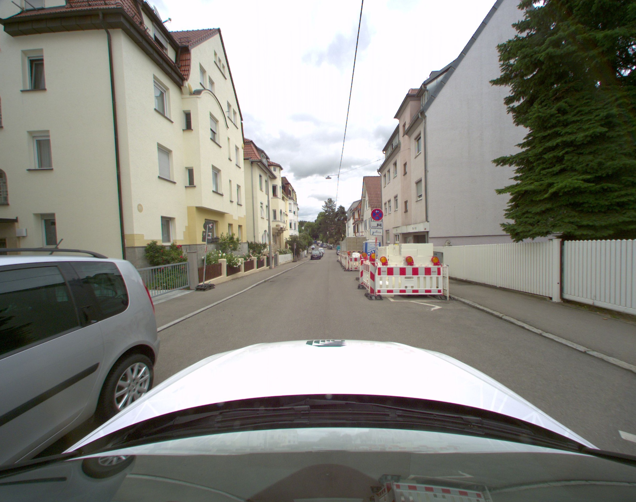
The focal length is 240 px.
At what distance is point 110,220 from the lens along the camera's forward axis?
32.6 feet

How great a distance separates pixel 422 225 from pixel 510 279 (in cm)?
668

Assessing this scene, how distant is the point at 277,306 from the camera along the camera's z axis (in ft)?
23.3

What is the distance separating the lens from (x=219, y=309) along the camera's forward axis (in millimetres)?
6849

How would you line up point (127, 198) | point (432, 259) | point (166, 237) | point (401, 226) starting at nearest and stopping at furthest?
point (127, 198) < point (166, 237) < point (432, 259) < point (401, 226)

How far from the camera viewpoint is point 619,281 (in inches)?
196

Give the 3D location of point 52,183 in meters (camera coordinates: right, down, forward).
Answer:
(-11.24, -2.72, 9.92)

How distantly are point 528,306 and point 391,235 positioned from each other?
16.5 m

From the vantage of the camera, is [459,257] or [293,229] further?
[293,229]

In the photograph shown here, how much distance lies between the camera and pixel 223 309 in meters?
6.92

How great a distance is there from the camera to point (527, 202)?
717cm

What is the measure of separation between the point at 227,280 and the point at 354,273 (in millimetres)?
8000

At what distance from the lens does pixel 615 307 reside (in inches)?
199

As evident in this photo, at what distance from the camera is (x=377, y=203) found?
99.8ft

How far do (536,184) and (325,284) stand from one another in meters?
7.93

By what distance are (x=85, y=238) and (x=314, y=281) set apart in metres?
10.1

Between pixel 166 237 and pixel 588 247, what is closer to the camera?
pixel 588 247

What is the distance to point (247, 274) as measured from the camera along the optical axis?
1618 centimetres

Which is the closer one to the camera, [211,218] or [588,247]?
[588,247]

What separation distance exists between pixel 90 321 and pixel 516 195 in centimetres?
1035

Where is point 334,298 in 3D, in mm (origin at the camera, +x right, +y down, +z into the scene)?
(389, 1551, 7677)

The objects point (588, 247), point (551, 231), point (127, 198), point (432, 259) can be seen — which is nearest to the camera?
point (588, 247)

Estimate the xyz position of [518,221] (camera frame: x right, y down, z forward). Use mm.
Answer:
(5803, -823, 7046)
